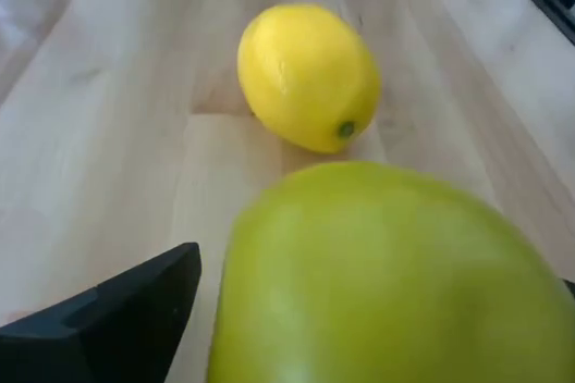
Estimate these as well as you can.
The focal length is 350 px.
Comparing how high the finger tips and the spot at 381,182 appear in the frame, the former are lower.
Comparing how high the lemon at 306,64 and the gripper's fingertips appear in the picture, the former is higher.
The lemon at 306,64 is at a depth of 12.8cm.
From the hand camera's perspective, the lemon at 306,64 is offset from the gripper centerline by 5.7cm up.
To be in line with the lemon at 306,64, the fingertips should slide 0.7cm to the left.
